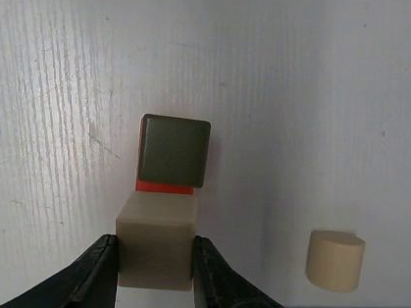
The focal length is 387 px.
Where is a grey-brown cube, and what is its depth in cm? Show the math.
Position in the image: (175, 149)
Opposite edges: (168, 185), (177, 118)
Size in pixels = sqrt((177 - 168)**2 + (185 - 118)**2) = 68 px
Actual size ~ 2.9 cm
Distance = focal length * actual size / size in pixels = 387 * 2.9 / 68 = 16.5 cm
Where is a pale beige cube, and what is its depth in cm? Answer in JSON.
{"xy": [155, 232], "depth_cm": 14.0}
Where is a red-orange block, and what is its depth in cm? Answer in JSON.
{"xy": [160, 185], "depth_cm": 17.0}
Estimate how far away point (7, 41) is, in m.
0.206
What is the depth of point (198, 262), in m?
0.126
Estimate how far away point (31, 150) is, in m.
0.219
